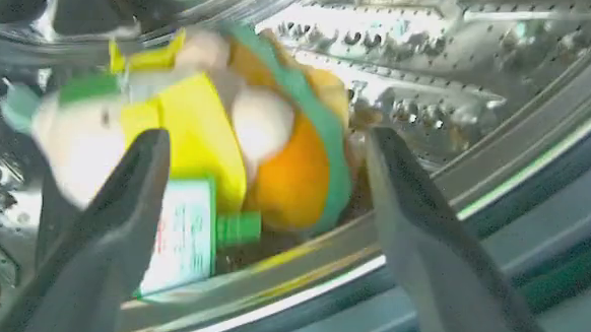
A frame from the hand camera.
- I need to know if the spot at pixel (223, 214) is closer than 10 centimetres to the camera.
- No.
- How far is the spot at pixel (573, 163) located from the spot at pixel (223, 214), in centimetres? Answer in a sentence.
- The 3D distance between the spot at pixel (573, 163) and the spot at pixel (223, 214) comes to 13.5 centimetres.
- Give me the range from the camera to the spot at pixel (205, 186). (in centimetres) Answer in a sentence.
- The estimated depth of the spot at pixel (205, 186) from the camera is 20.8 centimetres.
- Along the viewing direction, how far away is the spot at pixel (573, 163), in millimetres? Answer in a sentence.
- In camera coordinates, the spot at pixel (573, 163) has a depth of 132 millimetres.
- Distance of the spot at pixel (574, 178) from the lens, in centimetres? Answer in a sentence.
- The camera sees the spot at pixel (574, 178) at a depth of 13.3 centimetres.
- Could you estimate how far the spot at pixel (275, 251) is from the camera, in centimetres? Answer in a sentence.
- The distance from the camera to the spot at pixel (275, 251) is 21.5 centimetres.
